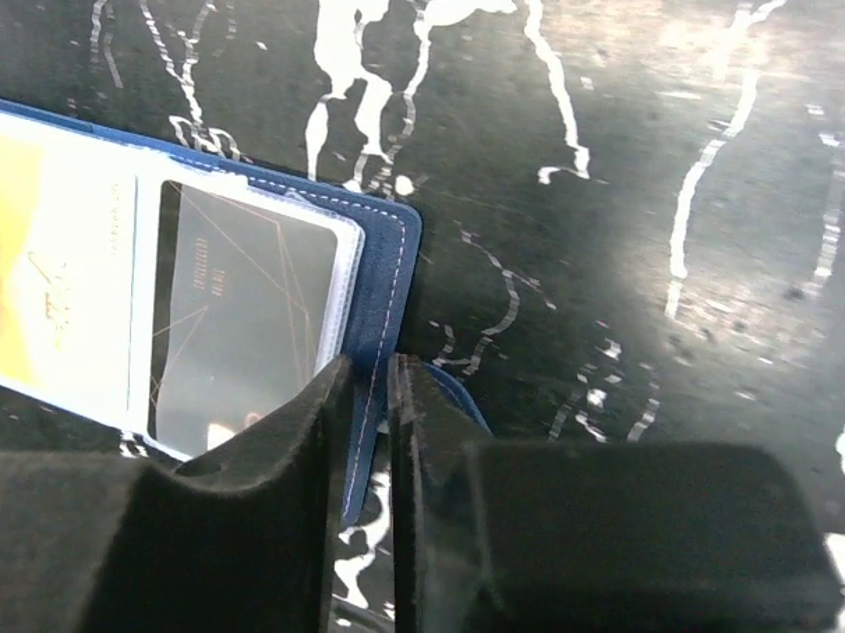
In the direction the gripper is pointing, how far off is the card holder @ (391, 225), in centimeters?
2.4
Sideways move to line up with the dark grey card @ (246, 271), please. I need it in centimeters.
left by 3.5
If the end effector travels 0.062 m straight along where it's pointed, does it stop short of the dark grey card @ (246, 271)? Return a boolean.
false
